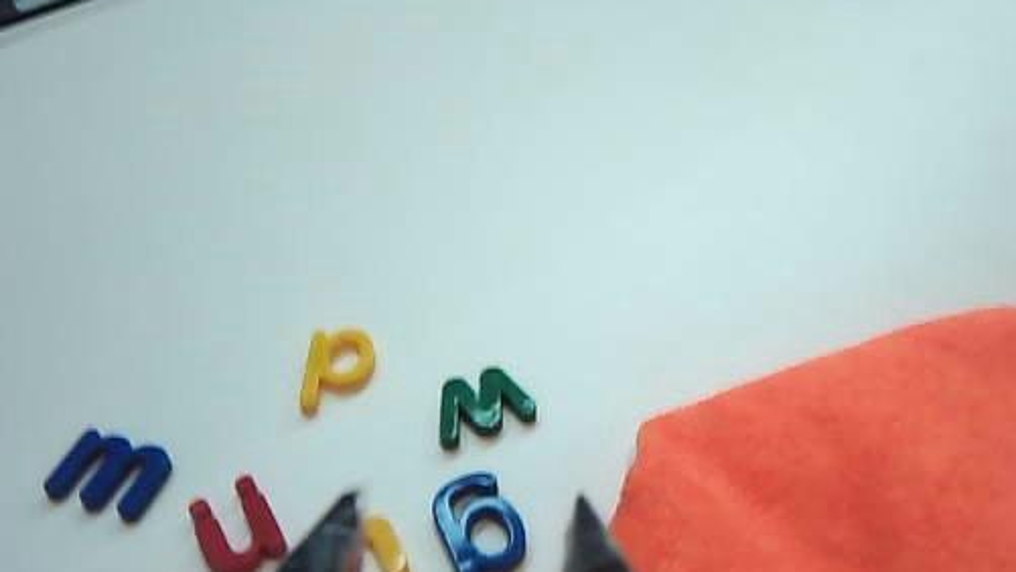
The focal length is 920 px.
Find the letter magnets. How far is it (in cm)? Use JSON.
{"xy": [335, 364], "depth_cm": 31.9}
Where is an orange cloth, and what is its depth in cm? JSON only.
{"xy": [901, 487], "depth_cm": 26.0}
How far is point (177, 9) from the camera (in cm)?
51.7
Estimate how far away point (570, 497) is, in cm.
27.8
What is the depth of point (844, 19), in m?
0.495
